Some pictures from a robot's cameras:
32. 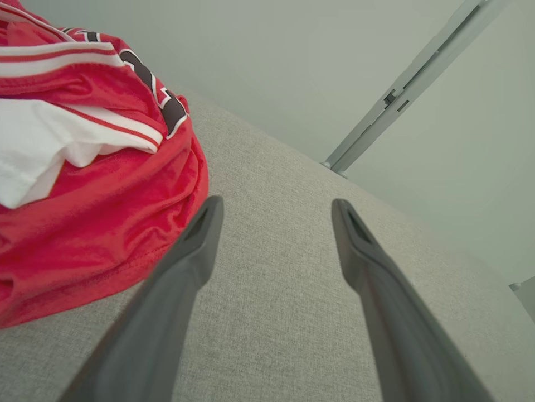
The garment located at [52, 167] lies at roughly 137 millimetres from the camera.
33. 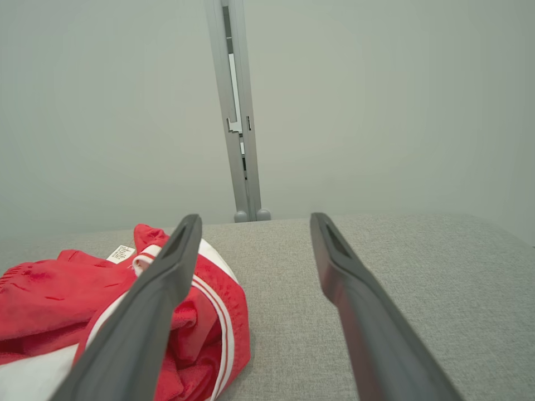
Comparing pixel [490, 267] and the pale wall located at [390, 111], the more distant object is the pale wall located at [390, 111].
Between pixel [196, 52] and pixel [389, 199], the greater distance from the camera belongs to pixel [389, 199].
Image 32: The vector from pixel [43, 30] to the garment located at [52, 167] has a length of 132 millimetres.
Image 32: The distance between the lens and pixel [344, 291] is 265 millimetres.
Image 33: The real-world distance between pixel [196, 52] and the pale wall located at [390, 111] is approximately 457 millimetres.
